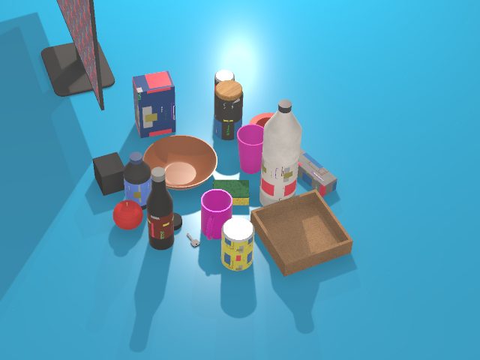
[request] Would you say the tray near column 301, row 232 or the spot at column 468, row 25 is farther from the camera?
[reply] spot at column 468, row 25
[request] Would you say the spot at column 169, row 241 or the spot at column 139, row 64 is farther from the camera?
[reply] spot at column 139, row 64
[request] Would you say the bowl near column 182, row 160 or the spot at column 55, row 2 is farther from the camera?
[reply] spot at column 55, row 2
[request] Would you say the spot at column 80, row 295 or the spot at column 267, row 104 is farther from the camera?
[reply] spot at column 267, row 104
[request] The spot at column 88, row 170 is less than 6 metres from camera, true? (Y/N)
[reply] Y
[request] How far back from the lens is the box near column 109, row 173 (m)?
[reply] 2.23
